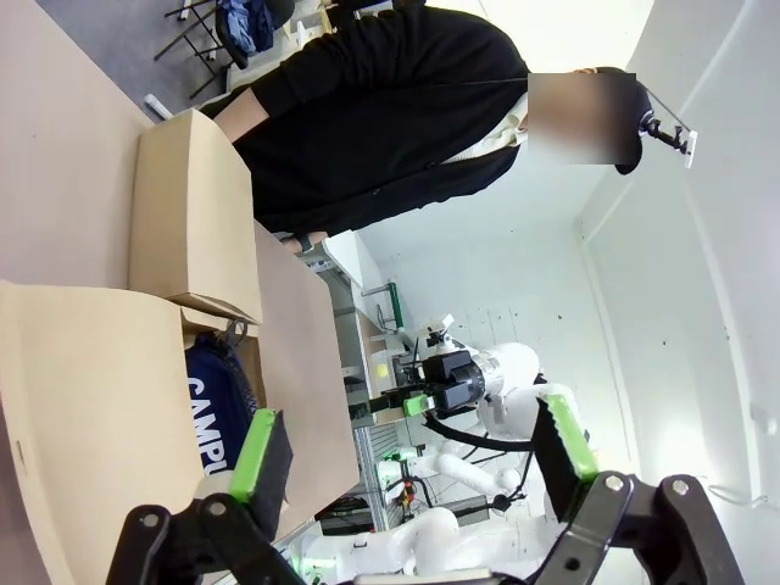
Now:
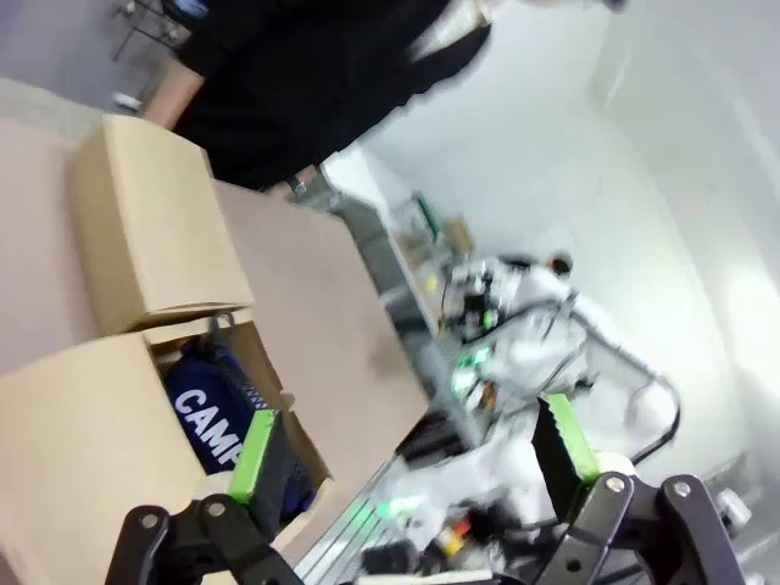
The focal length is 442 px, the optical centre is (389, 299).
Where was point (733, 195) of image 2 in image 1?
[685, 351]
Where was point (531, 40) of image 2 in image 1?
[533, 170]
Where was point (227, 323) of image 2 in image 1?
[240, 331]
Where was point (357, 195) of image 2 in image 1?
[342, 267]
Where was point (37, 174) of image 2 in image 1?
[114, 132]
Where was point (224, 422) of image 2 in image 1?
[212, 417]
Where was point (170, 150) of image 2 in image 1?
[231, 163]
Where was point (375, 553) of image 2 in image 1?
out of view
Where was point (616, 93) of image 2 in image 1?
[596, 237]
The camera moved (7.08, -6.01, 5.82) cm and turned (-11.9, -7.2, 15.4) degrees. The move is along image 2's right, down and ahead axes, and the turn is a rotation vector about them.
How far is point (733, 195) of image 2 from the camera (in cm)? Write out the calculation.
Match in image 1: (685, 351)
Lens distortion: too large to triangulate
Depth ≈ 205.2 cm
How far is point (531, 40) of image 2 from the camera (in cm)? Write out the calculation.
Match in image 1: (533, 170)
Lens distortion: too large to triangulate
Depth ≈ 270.4 cm
